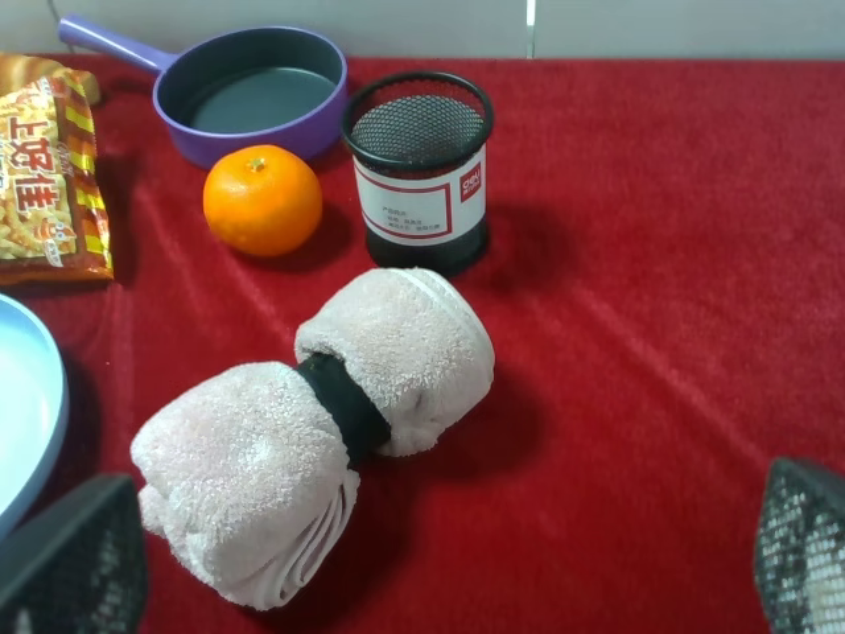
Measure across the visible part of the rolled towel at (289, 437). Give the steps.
Real size ≈ 17.8 cm
Opposite edges: (175, 556), (444, 279)
Size in pixels = √((444 − 175)² + (556 − 279)²) = 386 px
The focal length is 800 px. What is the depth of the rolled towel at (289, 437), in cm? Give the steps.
Distance = focal length × real size / size in pixels = 800 × 17.8 / 386 = 36.9 cm
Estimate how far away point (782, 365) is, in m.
0.444
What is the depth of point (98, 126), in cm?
63.3
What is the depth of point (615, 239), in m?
0.514
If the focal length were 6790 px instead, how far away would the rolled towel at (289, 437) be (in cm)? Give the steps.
Distance = focal length × real size / size in pixels = 6790 × 17.8 / 386 = 313.1 cm
